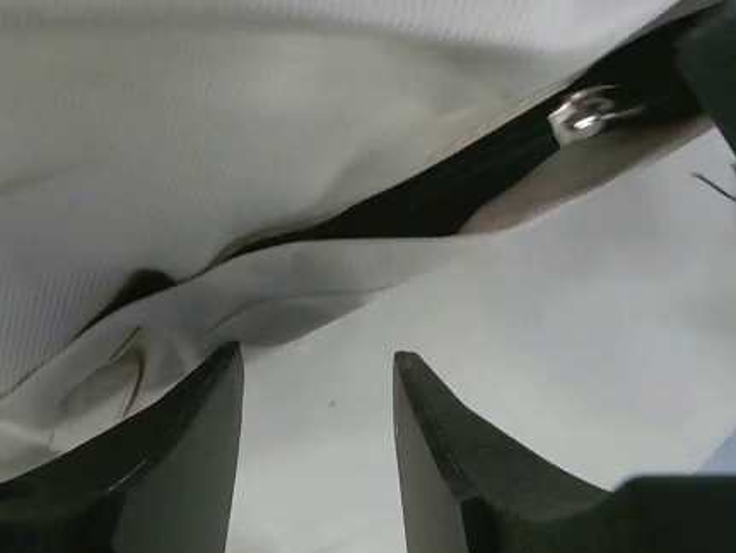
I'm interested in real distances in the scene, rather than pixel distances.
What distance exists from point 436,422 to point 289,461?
4.08 inches

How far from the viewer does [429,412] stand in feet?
0.343

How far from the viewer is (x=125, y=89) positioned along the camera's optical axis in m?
0.110

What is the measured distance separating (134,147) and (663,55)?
128 millimetres

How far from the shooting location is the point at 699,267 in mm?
231

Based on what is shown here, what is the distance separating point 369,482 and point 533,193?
10.7cm

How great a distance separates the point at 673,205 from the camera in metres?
0.211

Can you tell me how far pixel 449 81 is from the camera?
13.9cm

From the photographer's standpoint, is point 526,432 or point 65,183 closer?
point 65,183

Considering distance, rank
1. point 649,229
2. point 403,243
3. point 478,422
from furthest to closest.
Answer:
point 649,229 → point 403,243 → point 478,422

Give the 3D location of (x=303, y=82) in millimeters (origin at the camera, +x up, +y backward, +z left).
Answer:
(36, -123, 12)

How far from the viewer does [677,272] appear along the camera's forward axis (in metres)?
0.228

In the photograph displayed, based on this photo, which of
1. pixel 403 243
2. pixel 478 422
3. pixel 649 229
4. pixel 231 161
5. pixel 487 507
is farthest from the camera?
pixel 649 229

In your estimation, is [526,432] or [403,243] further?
[526,432]

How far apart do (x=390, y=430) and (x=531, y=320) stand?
5.5 cm

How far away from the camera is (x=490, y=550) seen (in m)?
0.048

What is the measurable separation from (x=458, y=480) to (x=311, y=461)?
12.6 centimetres

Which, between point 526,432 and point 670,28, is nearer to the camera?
point 670,28

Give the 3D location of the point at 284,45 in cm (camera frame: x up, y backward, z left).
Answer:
(4.1, -11.8, 1.5)

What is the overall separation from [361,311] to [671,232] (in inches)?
4.35

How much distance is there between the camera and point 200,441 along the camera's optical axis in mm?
104

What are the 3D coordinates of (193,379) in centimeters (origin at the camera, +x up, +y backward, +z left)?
(-1.9, -12.2, 3.2)

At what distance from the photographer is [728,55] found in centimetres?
8.7
